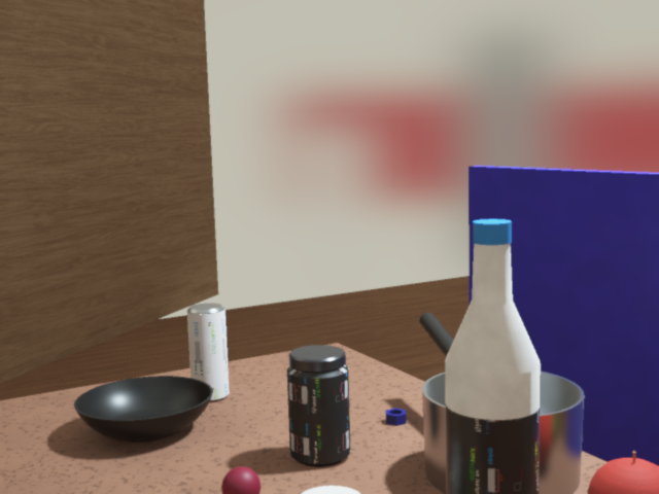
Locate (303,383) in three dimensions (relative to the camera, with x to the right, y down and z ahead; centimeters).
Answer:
(-2.9, 15.1, 89.8)

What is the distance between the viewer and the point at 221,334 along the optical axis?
3.737 feet

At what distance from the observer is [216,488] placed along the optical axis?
86.8 cm

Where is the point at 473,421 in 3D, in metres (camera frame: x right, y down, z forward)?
(0.113, 0.137, 0.637)

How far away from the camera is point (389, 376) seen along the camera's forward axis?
124.2cm

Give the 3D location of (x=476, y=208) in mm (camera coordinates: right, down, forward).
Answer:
(280, -74, 1547)

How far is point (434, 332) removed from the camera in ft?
3.465

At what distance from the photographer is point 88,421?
97.5 cm

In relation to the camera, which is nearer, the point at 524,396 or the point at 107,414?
the point at 524,396

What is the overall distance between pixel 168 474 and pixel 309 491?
0.251 metres

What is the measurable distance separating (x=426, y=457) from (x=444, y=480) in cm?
4.0

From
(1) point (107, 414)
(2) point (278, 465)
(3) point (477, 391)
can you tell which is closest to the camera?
(3) point (477, 391)

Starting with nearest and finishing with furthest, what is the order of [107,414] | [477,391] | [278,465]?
[477,391] < [278,465] < [107,414]

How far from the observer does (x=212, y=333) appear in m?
1.128

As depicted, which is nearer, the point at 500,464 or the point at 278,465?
the point at 500,464

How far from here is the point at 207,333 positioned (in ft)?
3.694

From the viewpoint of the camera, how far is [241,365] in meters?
1.319

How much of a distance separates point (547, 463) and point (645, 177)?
565 mm

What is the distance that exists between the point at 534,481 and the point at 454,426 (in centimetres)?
7.8

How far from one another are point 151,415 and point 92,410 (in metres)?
0.080

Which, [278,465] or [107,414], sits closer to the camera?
[278,465]

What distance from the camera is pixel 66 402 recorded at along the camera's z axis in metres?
1.161

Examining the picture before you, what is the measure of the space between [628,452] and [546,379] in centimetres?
44.8
